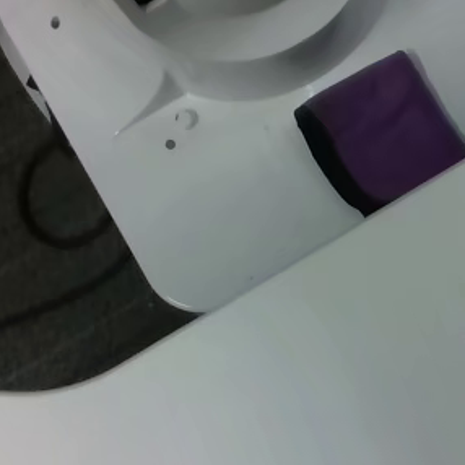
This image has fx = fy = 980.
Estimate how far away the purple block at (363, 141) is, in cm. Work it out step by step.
Actual size ~ 10.4 cm
Edge pixels: (322, 167), (436, 98)
Size in the image = sqrt((436 - 322)**2 + (167 - 98)**2) = 133 px
Distance from the camera = focal length * actual size / size in the image = 980 * 10.4 / 133 = 76.6 cm
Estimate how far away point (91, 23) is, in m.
0.816
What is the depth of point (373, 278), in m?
0.257
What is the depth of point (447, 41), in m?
0.787
